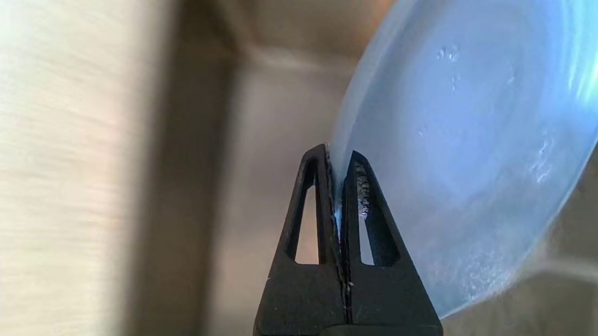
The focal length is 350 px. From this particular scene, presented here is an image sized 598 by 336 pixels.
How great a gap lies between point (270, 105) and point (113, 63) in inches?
9.35

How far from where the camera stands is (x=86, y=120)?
0.195 m

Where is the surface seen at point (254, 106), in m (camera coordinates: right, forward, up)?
(-0.053, 0.421, 0.073)

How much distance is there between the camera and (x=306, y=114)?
16.73 inches

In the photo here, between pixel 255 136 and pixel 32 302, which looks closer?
pixel 32 302

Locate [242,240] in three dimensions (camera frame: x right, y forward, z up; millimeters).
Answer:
(-67, 414, -85)

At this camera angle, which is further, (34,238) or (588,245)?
(588,245)

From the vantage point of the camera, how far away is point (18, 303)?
0.637ft

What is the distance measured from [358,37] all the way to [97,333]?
0.344 meters

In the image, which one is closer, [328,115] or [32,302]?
[32,302]

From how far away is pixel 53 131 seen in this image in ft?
0.634

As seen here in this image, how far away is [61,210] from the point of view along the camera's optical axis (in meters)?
0.195

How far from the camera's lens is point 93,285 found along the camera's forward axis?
0.197 metres

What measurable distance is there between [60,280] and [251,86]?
28.3 cm

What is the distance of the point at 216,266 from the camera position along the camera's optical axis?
0.387m

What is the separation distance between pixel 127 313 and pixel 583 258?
0.504 m

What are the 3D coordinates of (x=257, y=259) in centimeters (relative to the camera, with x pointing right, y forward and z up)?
(-5.0, 41.6, -10.8)

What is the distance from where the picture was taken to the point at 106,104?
0.196 meters

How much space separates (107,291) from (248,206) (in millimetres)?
226

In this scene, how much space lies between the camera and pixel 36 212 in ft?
0.638

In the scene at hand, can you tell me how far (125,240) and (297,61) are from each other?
11.71 inches
